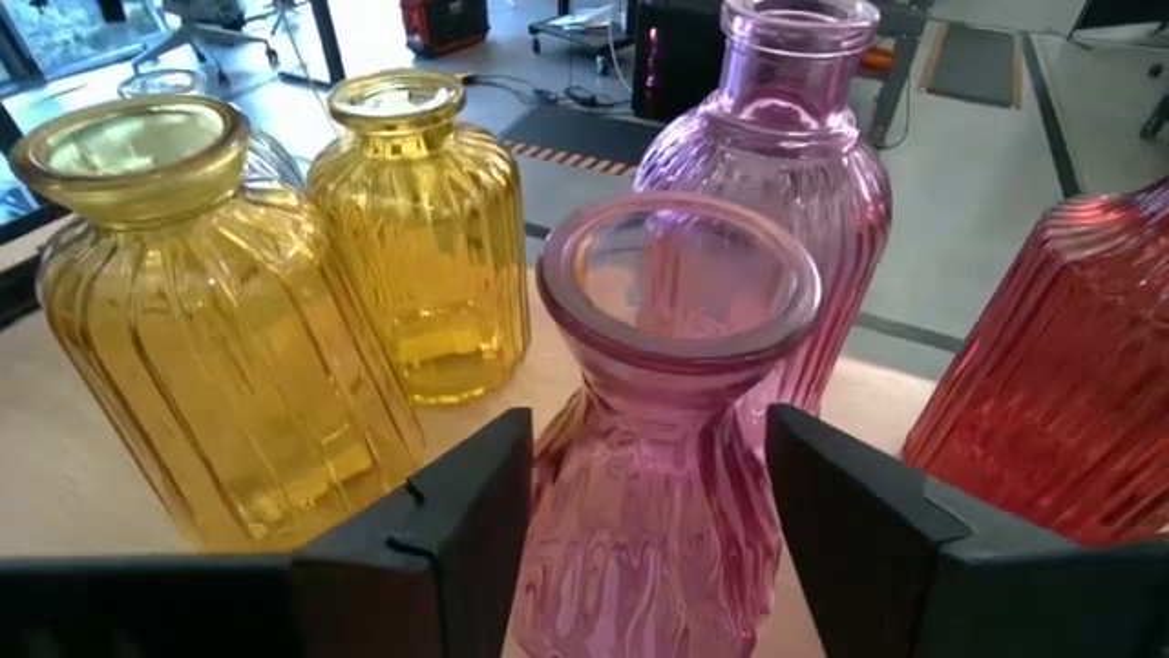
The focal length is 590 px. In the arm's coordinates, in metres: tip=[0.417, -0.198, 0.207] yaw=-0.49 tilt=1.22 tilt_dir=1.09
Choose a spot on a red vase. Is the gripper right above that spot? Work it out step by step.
Red vase: at (1069, 368)
Spot straight below the gripper: (655, 430)
Offset right in the picture ≈ 0.092 m
Offset up in the picture ≈ 0.022 m
Picture right, in the arm's axes = (cos(yaw), sin(yaw)) = (cos(-0.49), sin(-0.49)) = (0.882, -0.471)
Picture up, in the arm's axes = (-sin(yaw), cos(yaw)) = (0.471, 0.882)
Move = offset right × picture right + offset up × picture up = 0.092 × (0.882, -0.471) + 0.022 × (0.471, 0.882) = (0.092, -0.024) m
Target = tip + move = (0.417, -0.198) + (0.092, -0.024) = (0.509, -0.222) m
Length of the move = √(0.092² + (-0.024)²) = 0.095 m
Lined up (within 0.02 m)? 0.095 ≥ 0.02, so no
